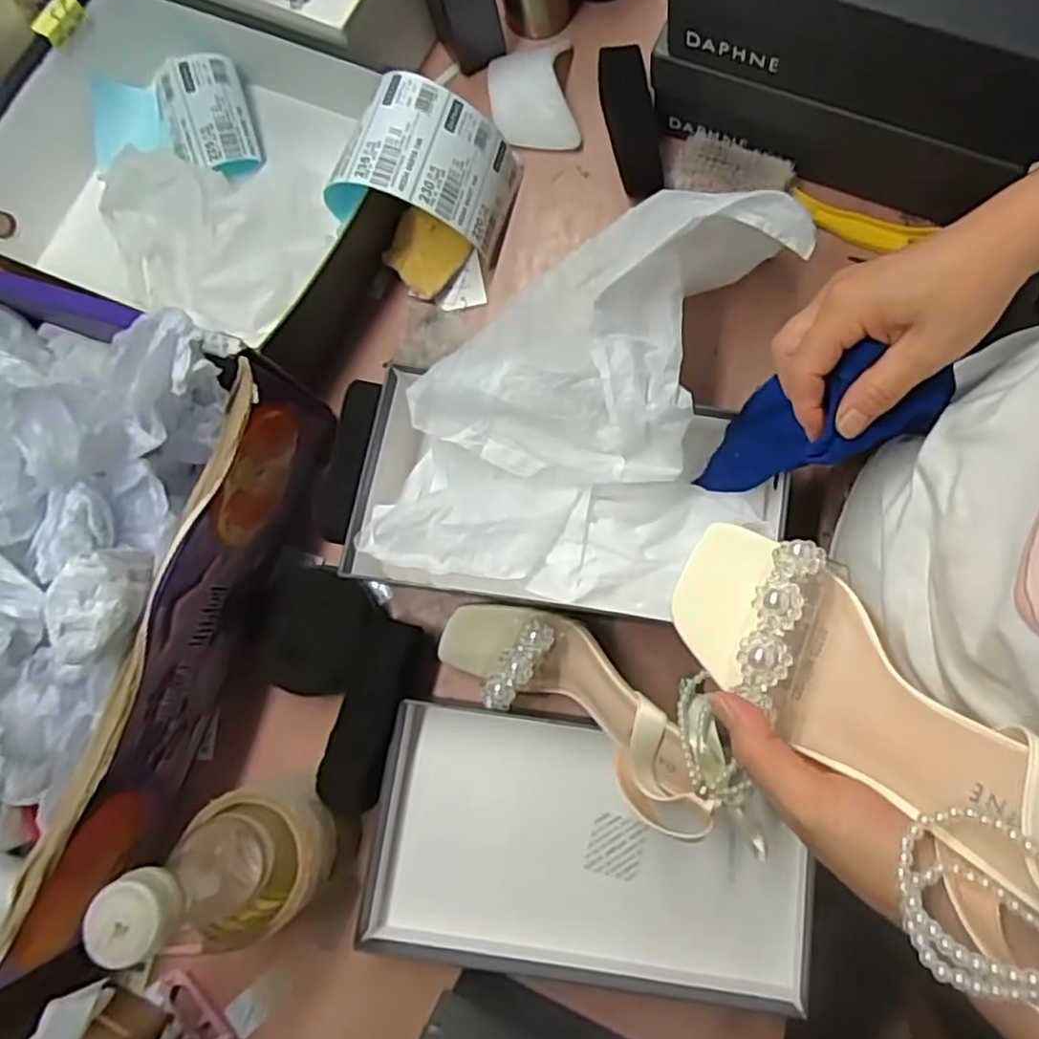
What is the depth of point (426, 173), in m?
0.546
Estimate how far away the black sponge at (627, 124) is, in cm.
64.0
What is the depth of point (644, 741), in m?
0.462
